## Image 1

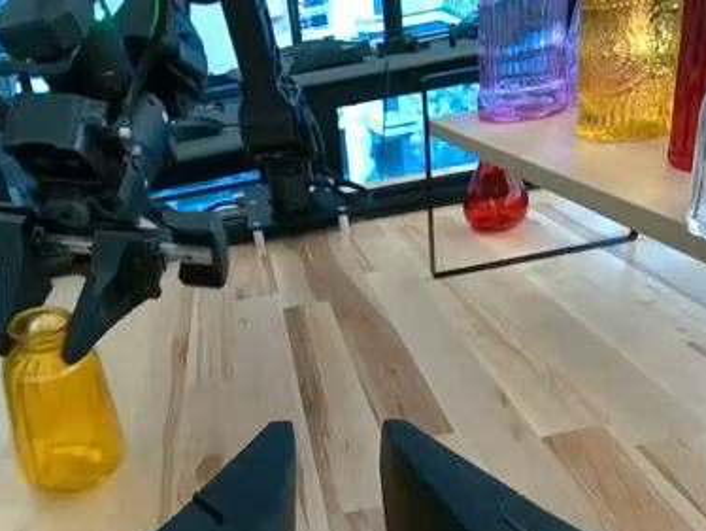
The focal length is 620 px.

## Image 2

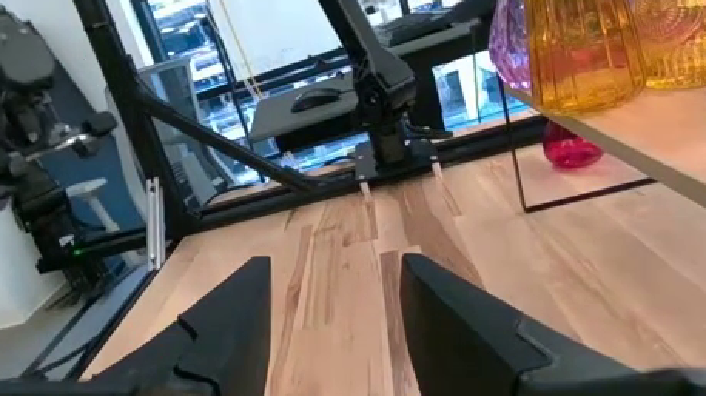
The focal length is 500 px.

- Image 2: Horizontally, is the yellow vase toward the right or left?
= right
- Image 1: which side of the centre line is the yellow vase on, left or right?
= left
